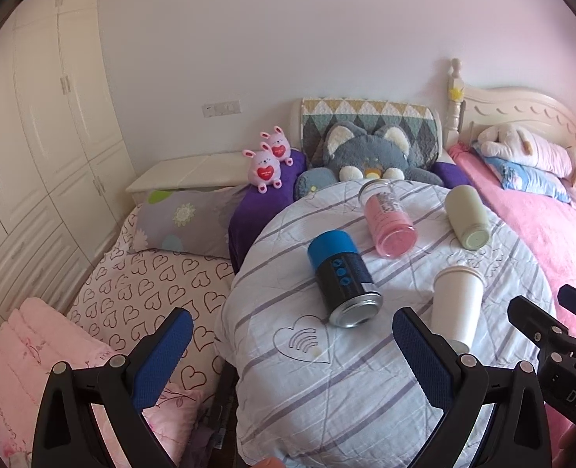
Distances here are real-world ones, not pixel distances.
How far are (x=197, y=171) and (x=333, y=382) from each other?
1.316 metres

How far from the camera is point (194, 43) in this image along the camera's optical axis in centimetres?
98.3

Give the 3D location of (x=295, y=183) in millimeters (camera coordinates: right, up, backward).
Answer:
(27, 199, -930)

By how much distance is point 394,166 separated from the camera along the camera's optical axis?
35.09 inches

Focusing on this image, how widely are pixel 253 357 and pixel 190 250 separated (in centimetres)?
85.3

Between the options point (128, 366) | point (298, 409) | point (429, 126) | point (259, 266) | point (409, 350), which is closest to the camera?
point (128, 366)

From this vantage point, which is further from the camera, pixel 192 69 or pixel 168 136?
pixel 168 136

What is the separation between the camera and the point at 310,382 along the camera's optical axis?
0.709 feet

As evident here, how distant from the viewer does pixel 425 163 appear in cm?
94.3

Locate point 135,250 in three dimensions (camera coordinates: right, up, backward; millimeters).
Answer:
(-782, -77, -1064)

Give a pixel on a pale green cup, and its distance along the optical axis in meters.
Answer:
[467, 216], 0.317 meters

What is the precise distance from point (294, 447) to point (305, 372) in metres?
0.092

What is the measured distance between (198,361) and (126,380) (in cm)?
72.1

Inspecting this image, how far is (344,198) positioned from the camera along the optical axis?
468 mm

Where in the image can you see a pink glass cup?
[388,221]

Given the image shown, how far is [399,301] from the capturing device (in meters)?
0.278

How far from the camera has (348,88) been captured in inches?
41.01

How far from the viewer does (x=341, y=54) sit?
93.2 cm

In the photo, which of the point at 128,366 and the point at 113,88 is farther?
the point at 113,88
